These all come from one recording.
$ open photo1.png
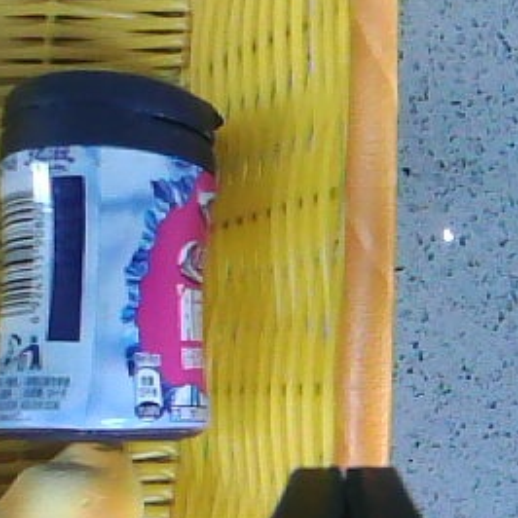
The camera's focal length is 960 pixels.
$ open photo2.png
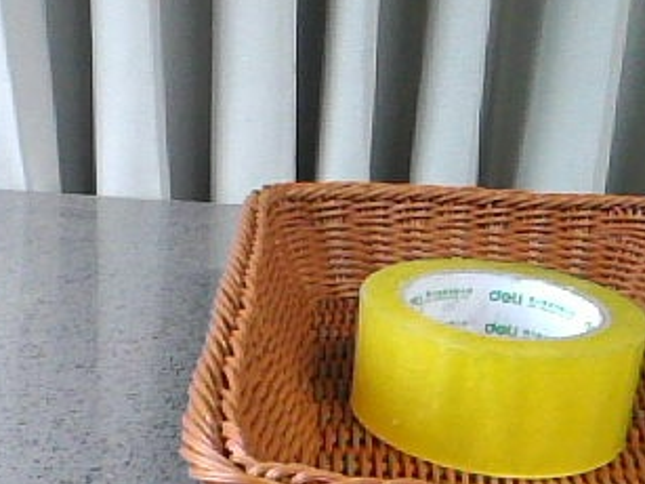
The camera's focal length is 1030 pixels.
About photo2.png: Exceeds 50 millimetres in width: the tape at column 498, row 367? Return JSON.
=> {"answer": true}
